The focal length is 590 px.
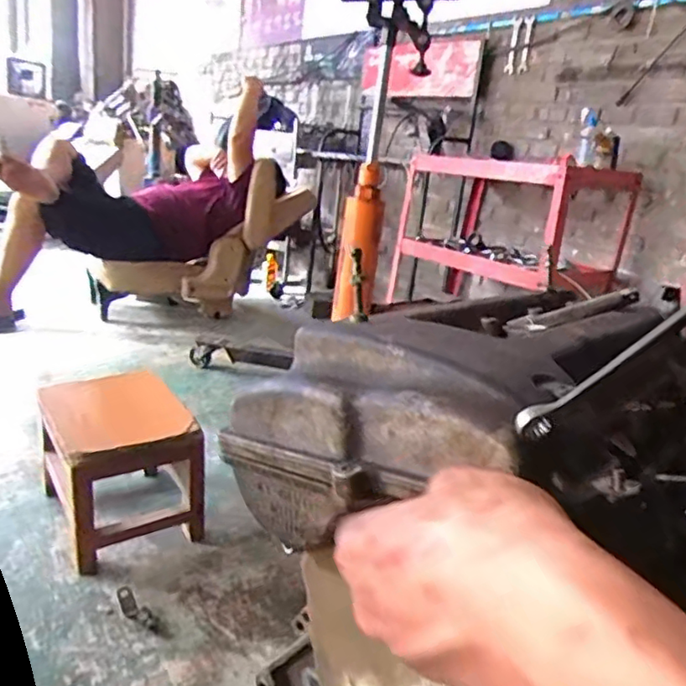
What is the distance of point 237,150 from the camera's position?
2.303 m

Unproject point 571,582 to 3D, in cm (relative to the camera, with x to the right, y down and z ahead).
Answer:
(5.1, 5.4, 13.1)

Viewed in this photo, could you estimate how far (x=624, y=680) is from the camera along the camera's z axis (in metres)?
0.114

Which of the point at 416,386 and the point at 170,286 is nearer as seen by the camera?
the point at 416,386

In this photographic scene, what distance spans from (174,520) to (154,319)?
1385mm

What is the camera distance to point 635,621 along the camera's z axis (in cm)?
11.9

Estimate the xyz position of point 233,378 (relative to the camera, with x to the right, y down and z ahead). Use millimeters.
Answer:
(-345, 112, 1848)

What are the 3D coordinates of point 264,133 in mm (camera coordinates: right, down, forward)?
(-352, -940, 2629)

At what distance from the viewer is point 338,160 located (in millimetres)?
2730

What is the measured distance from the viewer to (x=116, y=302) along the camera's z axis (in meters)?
2.257

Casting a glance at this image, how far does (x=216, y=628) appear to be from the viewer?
87.2 cm

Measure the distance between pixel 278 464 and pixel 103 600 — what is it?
74.2cm

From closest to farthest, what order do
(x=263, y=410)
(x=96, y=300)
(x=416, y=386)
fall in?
1. (x=416, y=386)
2. (x=263, y=410)
3. (x=96, y=300)

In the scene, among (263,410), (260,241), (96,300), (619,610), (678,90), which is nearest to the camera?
(619,610)

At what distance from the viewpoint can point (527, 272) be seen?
172.8 centimetres

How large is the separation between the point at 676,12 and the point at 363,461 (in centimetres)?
207.3

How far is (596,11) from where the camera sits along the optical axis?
2011 mm

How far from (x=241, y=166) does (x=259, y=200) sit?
150mm

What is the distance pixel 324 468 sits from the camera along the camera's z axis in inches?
12.08

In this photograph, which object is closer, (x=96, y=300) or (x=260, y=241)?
(x=96, y=300)

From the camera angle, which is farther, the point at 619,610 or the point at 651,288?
the point at 651,288

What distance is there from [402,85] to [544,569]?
2557mm

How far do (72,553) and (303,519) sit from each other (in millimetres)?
855
